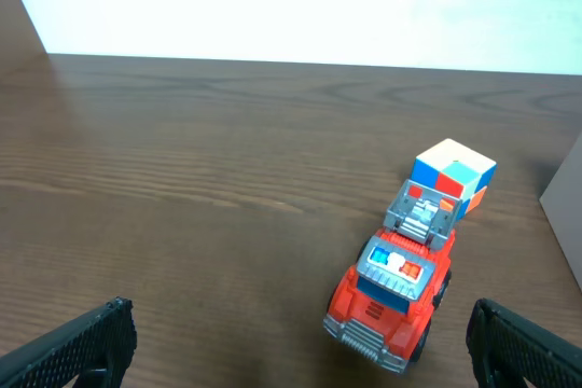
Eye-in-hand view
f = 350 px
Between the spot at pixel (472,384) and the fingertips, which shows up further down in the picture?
The spot at pixel (472,384) is further down in the picture.
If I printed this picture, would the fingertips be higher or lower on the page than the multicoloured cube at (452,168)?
The fingertips are lower in the picture.
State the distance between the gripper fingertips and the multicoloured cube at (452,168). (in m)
About 0.245 metres straight-line.
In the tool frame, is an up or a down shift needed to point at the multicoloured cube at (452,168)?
Go down.
